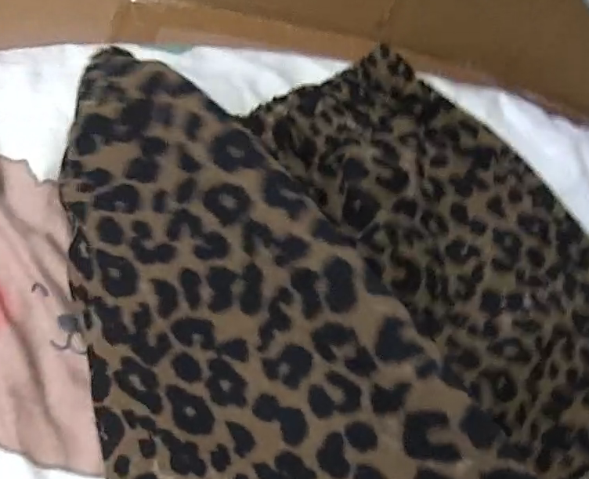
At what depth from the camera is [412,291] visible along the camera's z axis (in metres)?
0.326

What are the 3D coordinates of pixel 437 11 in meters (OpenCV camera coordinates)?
(0.113, -0.187, 0.426)

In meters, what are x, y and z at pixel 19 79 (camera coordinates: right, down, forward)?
(-0.195, -0.125, 0.374)

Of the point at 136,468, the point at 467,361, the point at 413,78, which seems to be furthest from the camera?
the point at 413,78

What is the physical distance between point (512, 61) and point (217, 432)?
384 mm

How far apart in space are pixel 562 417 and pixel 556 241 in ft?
0.405

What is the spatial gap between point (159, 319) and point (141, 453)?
68mm

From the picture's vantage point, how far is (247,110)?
1.285 feet

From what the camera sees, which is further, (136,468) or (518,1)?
(518,1)

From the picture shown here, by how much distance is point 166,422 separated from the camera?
266mm

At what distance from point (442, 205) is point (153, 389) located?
227 millimetres

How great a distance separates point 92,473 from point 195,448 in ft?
0.216

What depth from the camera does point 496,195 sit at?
15.21 inches

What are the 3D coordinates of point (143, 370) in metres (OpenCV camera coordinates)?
(-0.076, 0.064, 0.275)

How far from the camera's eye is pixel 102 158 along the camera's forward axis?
1.044 ft

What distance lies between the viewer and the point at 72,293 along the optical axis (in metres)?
0.297

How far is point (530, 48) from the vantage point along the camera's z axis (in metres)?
0.432

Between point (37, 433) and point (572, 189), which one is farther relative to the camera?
point (572, 189)

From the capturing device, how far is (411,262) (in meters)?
0.330

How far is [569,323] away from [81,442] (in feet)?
1.031

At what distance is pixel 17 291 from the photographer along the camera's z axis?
306mm

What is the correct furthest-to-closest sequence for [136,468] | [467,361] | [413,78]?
[413,78] > [467,361] > [136,468]
